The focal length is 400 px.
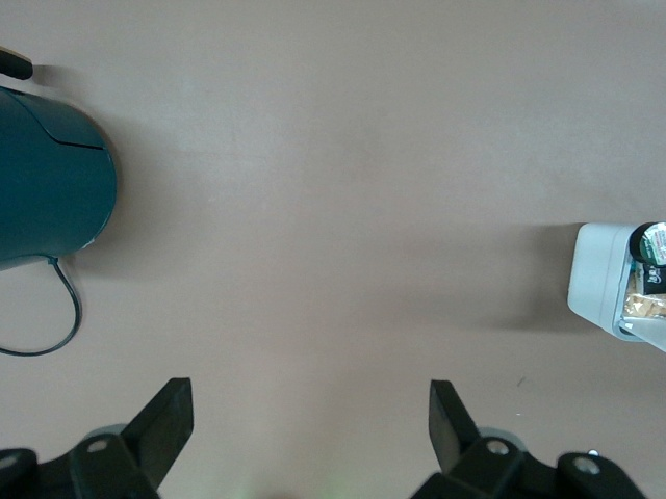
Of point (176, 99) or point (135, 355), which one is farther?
point (135, 355)

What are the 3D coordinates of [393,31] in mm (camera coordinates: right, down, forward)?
(81, -314, 566)

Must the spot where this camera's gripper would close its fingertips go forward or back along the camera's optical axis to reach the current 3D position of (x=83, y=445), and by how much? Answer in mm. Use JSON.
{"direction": "back", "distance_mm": 55}

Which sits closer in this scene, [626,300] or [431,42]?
[626,300]

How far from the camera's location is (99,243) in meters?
0.61

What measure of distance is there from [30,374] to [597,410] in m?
0.92

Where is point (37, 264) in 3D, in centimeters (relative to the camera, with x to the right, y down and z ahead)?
(-46.0, 1.6, 61.6)

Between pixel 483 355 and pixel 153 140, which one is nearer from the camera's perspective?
pixel 153 140

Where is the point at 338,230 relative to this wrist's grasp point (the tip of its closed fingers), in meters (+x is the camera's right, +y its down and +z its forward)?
(0.014, -0.098, 0.445)

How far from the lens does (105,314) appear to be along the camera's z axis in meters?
0.63

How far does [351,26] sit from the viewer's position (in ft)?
1.85

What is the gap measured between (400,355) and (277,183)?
0.33m

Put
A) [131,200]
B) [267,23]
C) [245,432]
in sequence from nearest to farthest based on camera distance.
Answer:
[267,23], [131,200], [245,432]

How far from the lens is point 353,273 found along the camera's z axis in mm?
620

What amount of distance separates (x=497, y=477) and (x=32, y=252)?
0.56 m

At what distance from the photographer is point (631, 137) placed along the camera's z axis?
588mm

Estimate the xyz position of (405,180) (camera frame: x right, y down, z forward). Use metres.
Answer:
(0.102, -0.109, 0.598)

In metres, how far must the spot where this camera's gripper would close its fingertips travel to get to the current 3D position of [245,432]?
0.57

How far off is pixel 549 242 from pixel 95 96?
2.324 feet

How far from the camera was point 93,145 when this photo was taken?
547 millimetres

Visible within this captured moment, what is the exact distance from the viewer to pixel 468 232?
0.61 metres

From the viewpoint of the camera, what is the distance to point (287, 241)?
24.10 inches

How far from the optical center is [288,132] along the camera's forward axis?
1.927 ft

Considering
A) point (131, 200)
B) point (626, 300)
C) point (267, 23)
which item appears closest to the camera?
point (626, 300)

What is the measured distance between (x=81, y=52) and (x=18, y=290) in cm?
37.2

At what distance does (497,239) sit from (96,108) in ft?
2.05

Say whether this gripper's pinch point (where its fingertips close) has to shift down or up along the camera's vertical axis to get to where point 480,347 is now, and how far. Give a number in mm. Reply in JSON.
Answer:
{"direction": "down", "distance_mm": 87}
